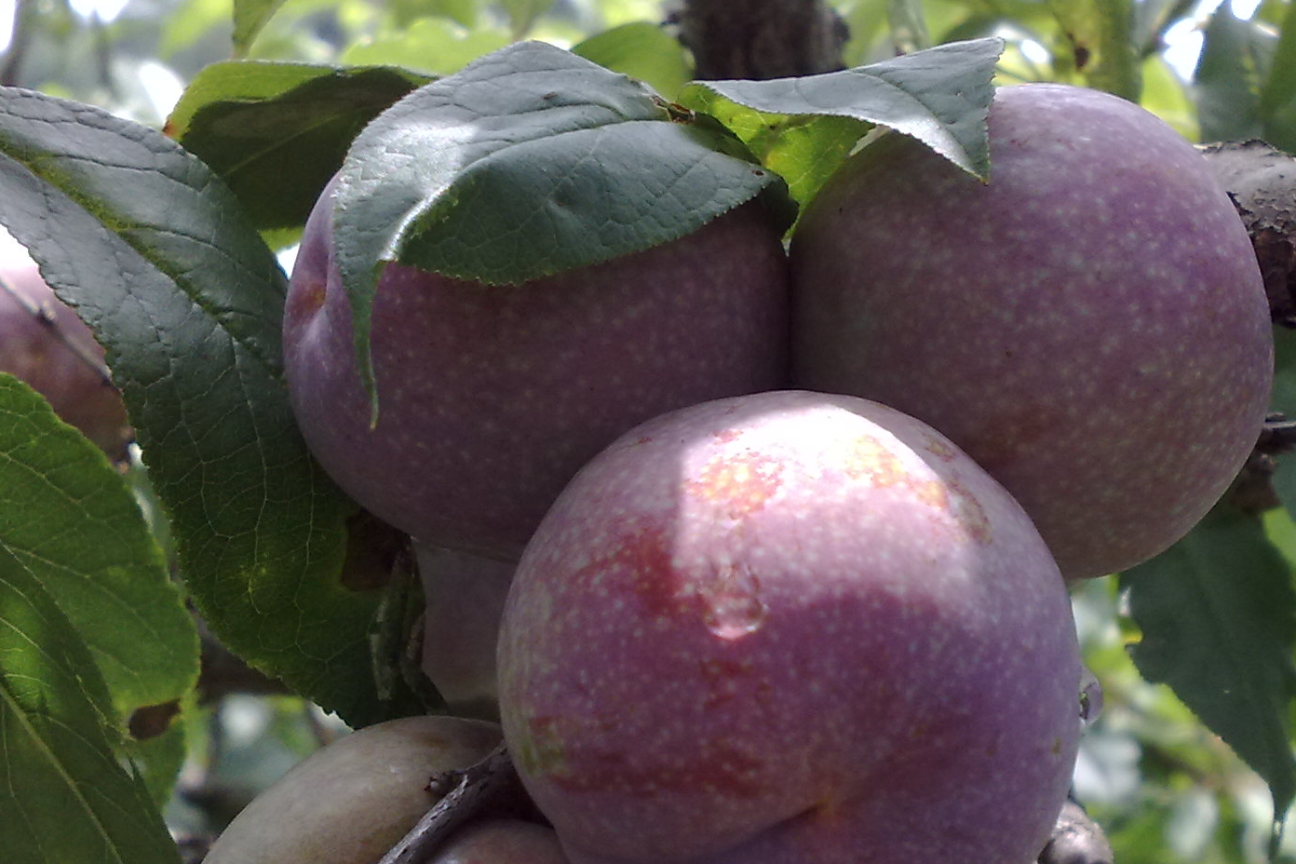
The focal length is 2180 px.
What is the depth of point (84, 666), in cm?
21.2
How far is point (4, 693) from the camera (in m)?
0.210
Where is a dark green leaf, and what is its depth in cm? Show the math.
Location: (181, 365)
Edge pixels: (16, 90), (388, 713)
Size in the image = √((388 − 16)² + (713 − 90)²) = 726 px
Physical size ≈ 6.4 cm
Distance = focal length × physical size / size in the image = 2180 × 6.4 / 726 = 19.2 cm
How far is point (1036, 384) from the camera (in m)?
0.177
